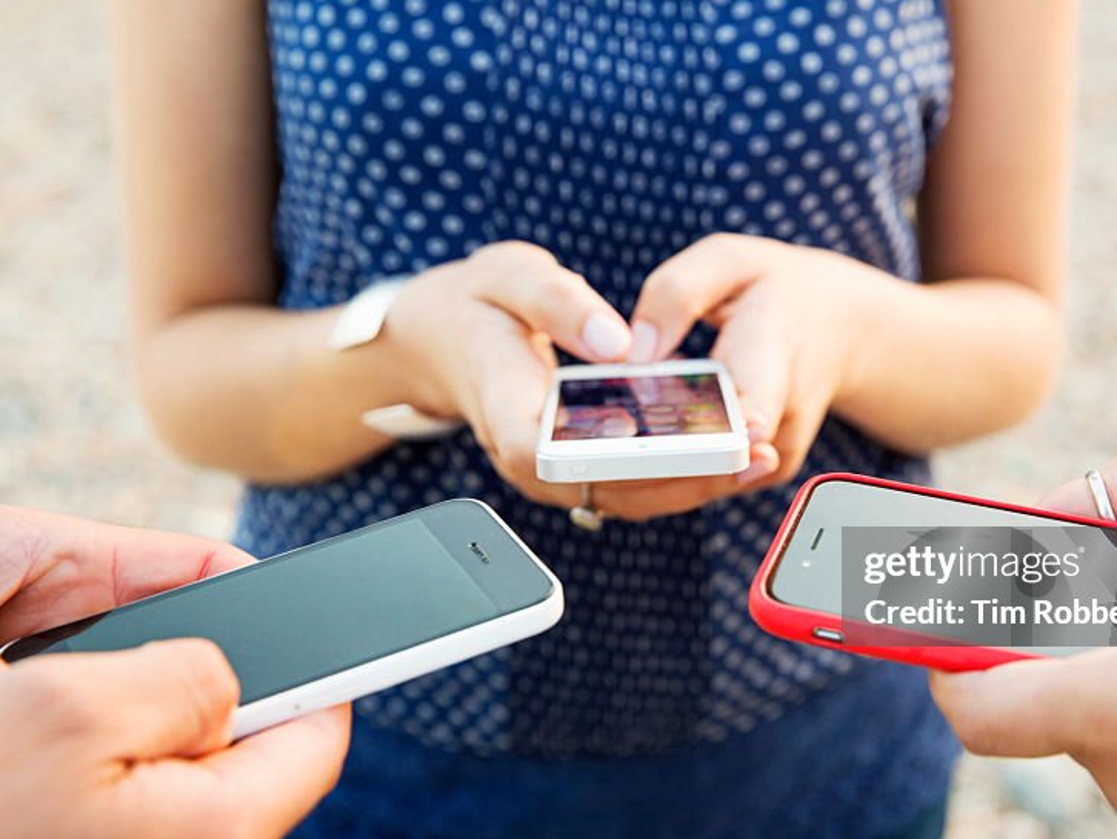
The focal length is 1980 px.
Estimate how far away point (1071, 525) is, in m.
0.433
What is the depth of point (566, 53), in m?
0.468
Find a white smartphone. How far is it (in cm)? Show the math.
Pixel: (345, 613)
Endpoints: (10, 661), (553, 576)
Apparent size = √((553 − 10)² + (661 − 576)²) = 550 px
Real size ≈ 11.8 cm
Depth = focal length × real size ÷ apparent size = 1980 × 11.8 ÷ 550 = 42.5 cm
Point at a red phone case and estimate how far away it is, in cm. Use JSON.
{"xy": [899, 653], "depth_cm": 40.8}
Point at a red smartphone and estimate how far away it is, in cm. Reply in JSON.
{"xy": [1099, 578], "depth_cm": 42.8}
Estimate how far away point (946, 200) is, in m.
0.527
